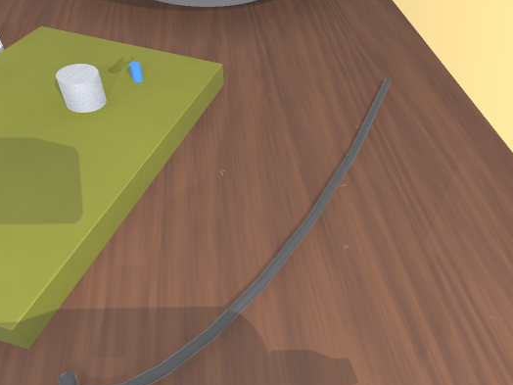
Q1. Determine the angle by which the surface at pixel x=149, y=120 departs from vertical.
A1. Around 90 degrees

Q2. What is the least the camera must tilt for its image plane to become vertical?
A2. Around 44 degrees

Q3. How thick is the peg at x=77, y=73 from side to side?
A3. Around 21 millimetres

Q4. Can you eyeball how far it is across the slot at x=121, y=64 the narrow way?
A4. Around 8 millimetres

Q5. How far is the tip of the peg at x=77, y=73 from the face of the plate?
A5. Around 17 millimetres

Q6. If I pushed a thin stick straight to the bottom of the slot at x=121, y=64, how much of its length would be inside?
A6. Around 4 millimetres

